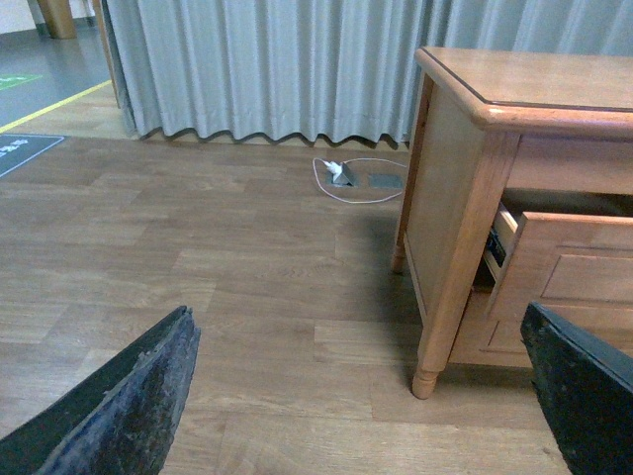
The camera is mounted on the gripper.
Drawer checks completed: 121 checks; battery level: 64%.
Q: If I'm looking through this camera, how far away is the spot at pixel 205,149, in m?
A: 1.67 meters
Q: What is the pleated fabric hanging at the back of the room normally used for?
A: A curtain is normally used to block light or give privacy.
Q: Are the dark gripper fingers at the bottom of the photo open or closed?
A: Open, with a wide gap
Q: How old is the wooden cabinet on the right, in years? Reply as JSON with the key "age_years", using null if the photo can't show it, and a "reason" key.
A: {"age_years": null, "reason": "I can't tell the cabinet's age from a photo."}
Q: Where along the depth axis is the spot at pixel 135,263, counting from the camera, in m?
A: 1.01 meters
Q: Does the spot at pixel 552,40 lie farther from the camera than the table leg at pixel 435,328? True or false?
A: true
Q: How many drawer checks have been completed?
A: 121 checks
